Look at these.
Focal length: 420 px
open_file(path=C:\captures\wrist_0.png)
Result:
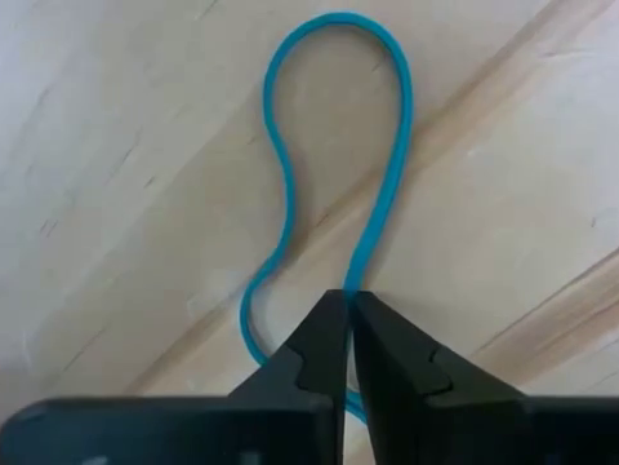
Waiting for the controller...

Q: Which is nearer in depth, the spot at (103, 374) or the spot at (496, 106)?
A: the spot at (496, 106)
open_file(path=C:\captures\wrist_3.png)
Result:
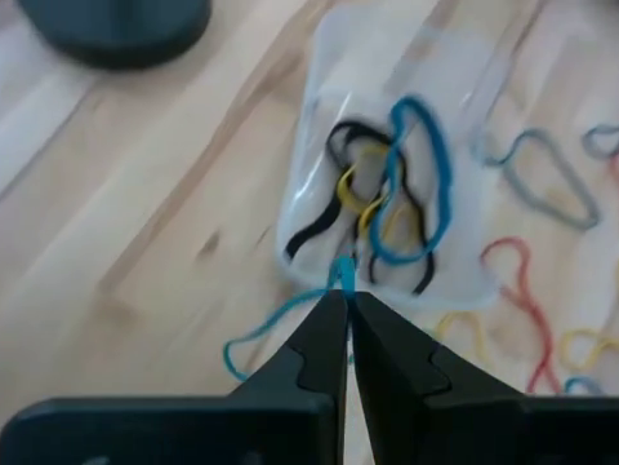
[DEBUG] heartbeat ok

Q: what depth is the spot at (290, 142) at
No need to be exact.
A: 34 centimeters
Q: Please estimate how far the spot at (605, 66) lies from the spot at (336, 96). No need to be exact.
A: 29 centimeters
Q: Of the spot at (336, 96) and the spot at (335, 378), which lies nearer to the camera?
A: the spot at (335, 378)
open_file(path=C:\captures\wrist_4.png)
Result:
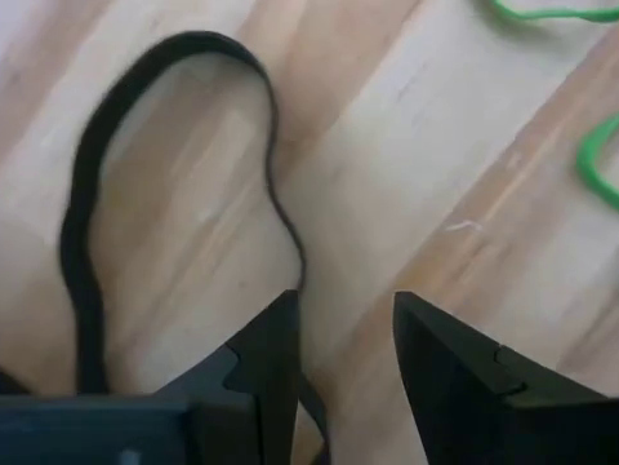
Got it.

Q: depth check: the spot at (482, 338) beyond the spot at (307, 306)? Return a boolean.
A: false
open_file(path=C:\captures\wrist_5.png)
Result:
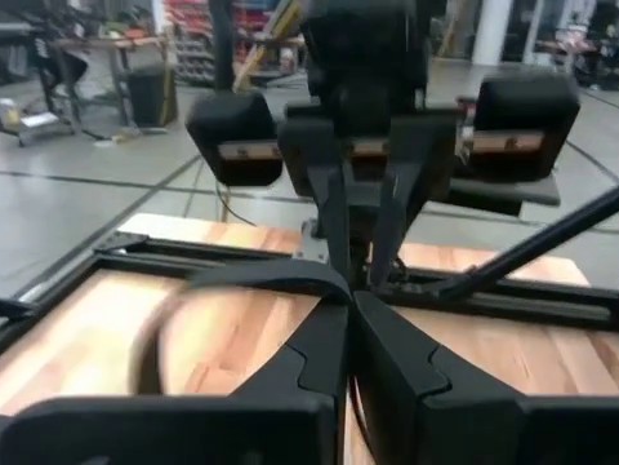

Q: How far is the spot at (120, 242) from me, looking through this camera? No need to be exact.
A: 64 centimeters
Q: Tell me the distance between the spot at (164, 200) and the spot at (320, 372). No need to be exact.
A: 293 centimeters
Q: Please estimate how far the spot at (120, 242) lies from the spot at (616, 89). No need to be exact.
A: 592 centimeters
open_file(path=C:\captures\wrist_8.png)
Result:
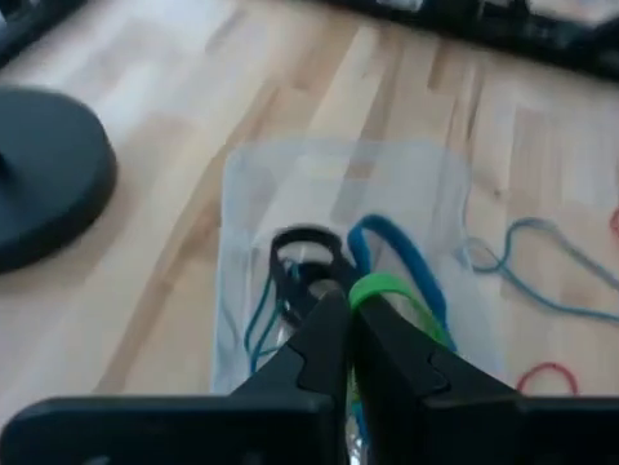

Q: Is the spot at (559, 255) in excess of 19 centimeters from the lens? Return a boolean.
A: true
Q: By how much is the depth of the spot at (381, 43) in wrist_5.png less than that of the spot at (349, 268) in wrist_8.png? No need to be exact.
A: 6 centimeters
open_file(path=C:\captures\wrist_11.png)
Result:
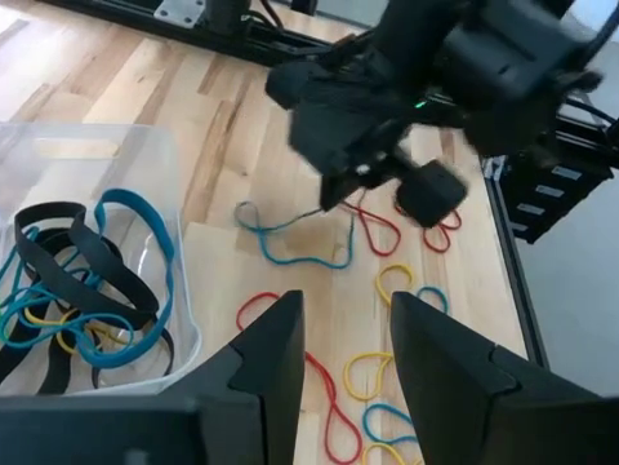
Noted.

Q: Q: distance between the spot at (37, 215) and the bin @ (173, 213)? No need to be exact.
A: 10 centimeters
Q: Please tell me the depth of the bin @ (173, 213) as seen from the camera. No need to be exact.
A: 37 centimeters
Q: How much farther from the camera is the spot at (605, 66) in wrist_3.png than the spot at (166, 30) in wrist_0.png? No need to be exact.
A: 35 centimeters
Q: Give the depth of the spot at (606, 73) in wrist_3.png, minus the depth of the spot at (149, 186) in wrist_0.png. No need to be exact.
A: 34 centimeters
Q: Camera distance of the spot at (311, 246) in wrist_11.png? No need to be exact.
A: 38 centimeters
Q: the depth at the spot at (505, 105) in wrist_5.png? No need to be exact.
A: 19 centimeters
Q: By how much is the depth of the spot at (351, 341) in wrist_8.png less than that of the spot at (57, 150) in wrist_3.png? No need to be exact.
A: 22 centimeters
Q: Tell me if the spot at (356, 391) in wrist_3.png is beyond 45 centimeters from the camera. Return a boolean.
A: false
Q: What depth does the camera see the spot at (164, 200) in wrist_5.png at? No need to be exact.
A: 282 centimeters
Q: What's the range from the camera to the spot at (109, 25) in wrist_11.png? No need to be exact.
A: 52 centimeters
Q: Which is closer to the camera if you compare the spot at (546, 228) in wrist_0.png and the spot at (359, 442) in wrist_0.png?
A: the spot at (546, 228) in wrist_0.png
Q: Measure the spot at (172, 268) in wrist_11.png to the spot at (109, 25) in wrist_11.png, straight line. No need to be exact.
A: 37 centimeters
